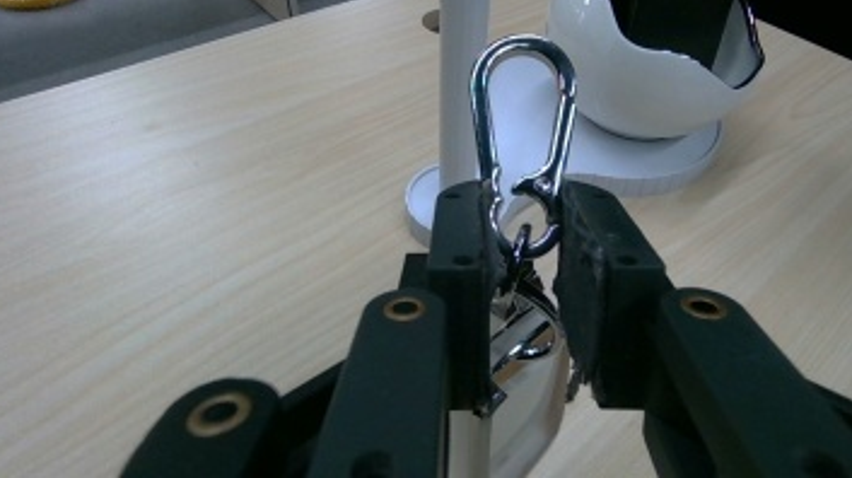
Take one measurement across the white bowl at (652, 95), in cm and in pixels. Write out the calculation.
Physical size ~ 12.1 cm
Opposite edges: (552, 11), (747, 94)
Size in the image = sqrt((747 - 552)**2 + (94 - 11)**2) = 212 px
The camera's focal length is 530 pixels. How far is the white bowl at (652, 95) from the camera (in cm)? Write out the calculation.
Depth = focal length * physical size / size in the image = 530 * 12.1 / 212 = 30.2 cm
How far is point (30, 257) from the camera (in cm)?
26.7
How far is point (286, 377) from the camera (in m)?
0.23
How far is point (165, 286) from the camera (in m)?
0.26
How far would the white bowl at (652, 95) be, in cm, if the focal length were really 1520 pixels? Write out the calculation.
Depth = focal length * physical size / size in the image = 1520 * 12.1 / 212 = 86.8 cm
